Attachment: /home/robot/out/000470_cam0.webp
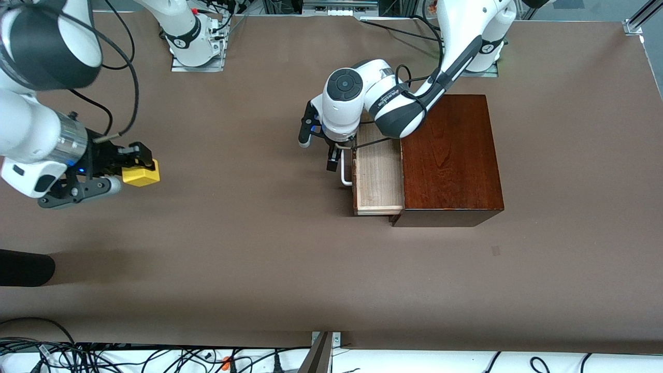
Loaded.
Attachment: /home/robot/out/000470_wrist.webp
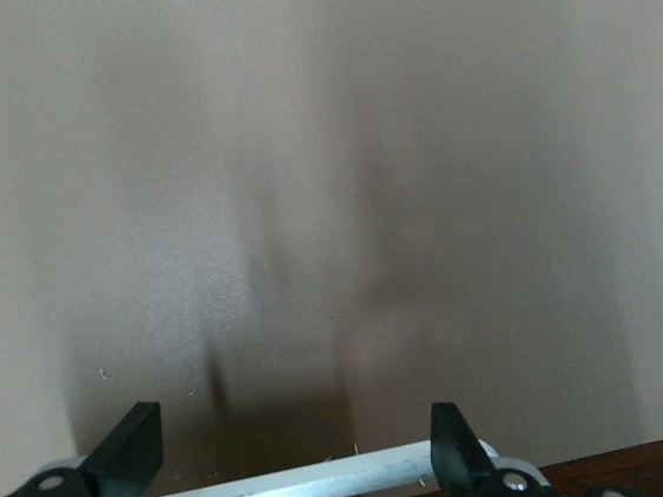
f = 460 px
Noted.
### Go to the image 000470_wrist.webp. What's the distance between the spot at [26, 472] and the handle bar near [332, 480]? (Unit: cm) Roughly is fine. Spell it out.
twenty-three centimetres

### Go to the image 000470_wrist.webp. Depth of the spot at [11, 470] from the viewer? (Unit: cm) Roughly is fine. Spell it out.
twenty-eight centimetres

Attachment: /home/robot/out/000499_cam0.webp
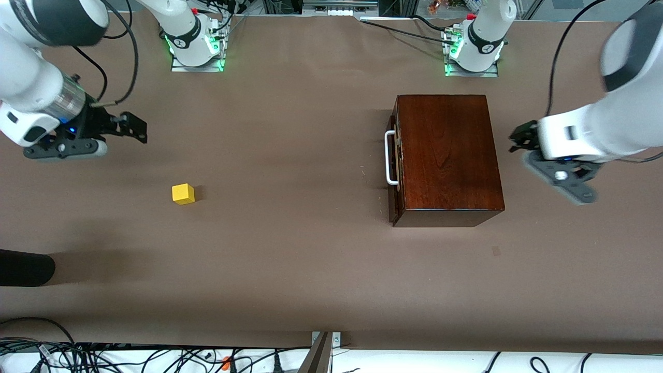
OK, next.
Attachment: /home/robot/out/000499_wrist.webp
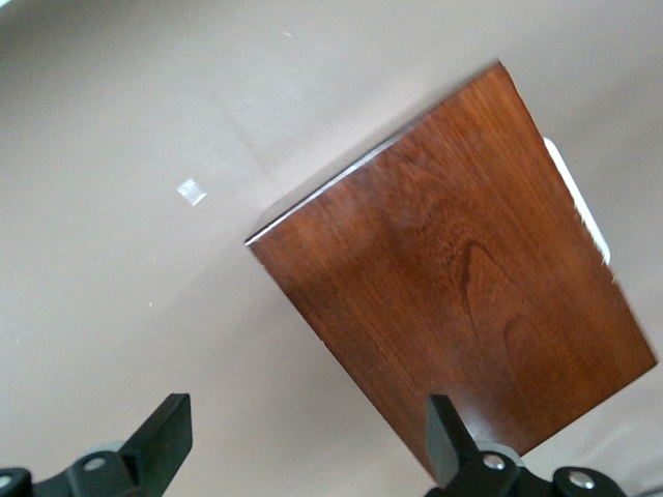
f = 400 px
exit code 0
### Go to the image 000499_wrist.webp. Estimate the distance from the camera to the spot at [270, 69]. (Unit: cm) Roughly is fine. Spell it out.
fifty centimetres

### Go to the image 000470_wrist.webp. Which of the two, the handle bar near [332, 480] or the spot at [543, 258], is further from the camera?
the spot at [543, 258]

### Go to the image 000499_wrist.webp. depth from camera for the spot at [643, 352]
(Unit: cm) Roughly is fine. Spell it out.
thirty-nine centimetres

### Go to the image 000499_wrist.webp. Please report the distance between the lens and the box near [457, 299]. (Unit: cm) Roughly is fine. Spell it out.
thirty-six centimetres

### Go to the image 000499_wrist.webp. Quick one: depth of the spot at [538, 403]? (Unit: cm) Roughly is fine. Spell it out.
thirty-nine centimetres

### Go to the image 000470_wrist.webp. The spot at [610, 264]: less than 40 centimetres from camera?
yes

